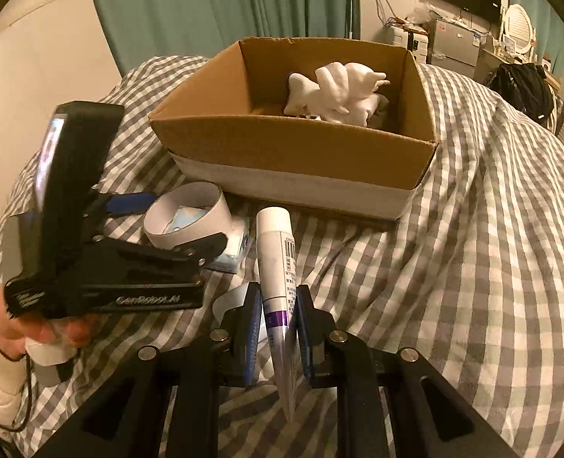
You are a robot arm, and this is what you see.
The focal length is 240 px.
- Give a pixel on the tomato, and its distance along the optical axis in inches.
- Not in view.
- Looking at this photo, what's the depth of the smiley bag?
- Can't see any smiley bag.
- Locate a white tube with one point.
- <276, 255>
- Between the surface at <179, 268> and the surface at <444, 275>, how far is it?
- 6.3 inches.
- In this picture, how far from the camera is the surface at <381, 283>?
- 6.6 inches.
